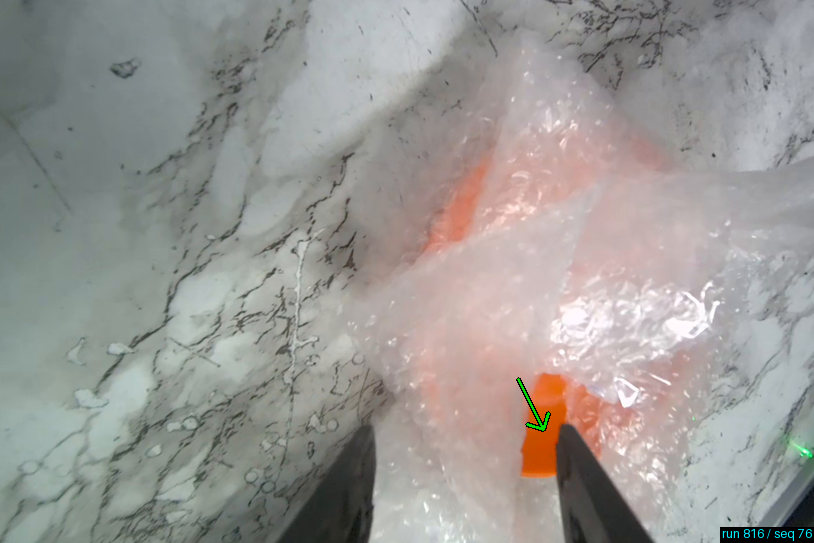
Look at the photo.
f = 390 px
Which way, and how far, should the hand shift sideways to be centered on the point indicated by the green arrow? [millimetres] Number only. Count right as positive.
+35
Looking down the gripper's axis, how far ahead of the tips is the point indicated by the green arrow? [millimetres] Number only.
45
